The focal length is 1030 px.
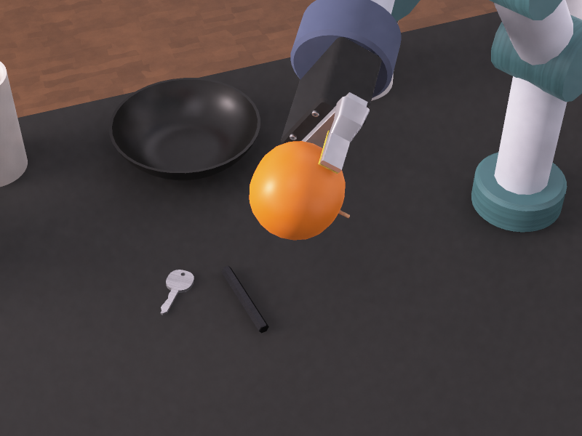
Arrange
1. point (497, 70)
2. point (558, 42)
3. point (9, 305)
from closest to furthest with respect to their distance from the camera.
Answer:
1. point (558, 42)
2. point (9, 305)
3. point (497, 70)

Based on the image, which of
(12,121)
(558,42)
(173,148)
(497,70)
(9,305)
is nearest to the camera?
(558,42)

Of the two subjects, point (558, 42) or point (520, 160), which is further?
point (520, 160)

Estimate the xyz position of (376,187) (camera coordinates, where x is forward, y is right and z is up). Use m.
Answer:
(1.011, 0.084, 0.030)

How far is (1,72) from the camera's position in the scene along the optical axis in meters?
0.976

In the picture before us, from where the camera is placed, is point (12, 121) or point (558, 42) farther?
point (12, 121)

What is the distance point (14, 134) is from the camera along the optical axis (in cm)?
99.2

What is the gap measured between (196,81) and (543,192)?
1.227 ft

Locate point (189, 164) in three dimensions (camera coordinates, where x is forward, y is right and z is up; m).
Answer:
(1.029, -0.102, 0.054)

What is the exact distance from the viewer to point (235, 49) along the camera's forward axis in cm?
271.0

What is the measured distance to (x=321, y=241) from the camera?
0.957 metres

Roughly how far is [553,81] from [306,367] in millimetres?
311

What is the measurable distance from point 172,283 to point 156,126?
21.9 cm

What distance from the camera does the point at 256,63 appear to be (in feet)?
8.745

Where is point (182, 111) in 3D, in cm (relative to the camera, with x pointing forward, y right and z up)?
(107.8, -11.3, 11.2)

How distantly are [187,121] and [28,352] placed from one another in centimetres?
32.1

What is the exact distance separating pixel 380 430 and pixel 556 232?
28.5 cm

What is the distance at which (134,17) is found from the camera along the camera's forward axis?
2.820m

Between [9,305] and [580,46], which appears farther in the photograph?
[9,305]

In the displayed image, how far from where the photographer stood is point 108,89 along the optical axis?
2584 millimetres

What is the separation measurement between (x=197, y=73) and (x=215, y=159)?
5.380 feet

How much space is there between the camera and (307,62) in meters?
0.738

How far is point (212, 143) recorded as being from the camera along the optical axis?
1.052m
